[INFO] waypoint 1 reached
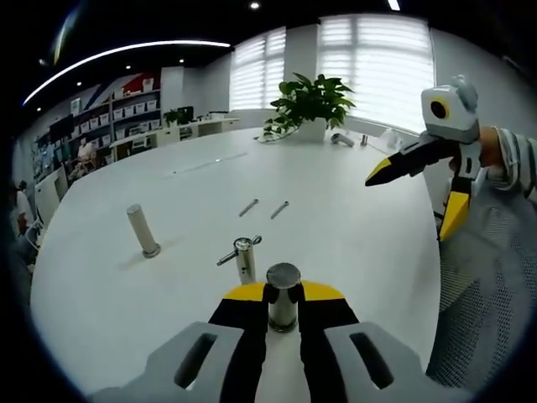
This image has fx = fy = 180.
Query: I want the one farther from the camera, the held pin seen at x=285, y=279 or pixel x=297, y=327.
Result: pixel x=297, y=327
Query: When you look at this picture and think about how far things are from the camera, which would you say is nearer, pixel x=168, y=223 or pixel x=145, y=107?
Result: pixel x=168, y=223
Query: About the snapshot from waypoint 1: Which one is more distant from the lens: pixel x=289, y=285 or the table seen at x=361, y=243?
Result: the table seen at x=361, y=243
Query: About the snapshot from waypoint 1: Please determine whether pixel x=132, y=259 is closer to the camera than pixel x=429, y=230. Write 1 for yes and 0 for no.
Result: 1
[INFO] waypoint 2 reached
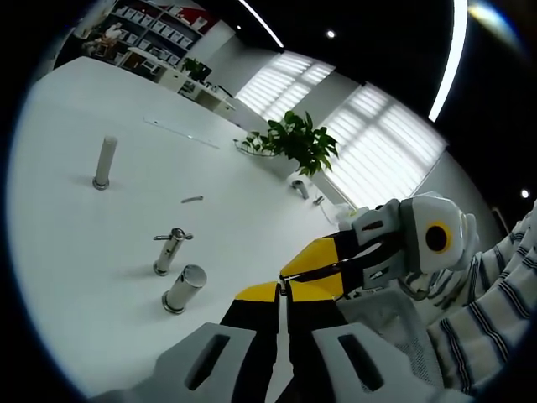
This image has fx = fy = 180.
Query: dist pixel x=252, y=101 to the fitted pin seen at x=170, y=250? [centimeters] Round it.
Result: about 392 cm
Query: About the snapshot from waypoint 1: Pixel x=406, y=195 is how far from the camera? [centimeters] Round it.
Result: about 36 cm
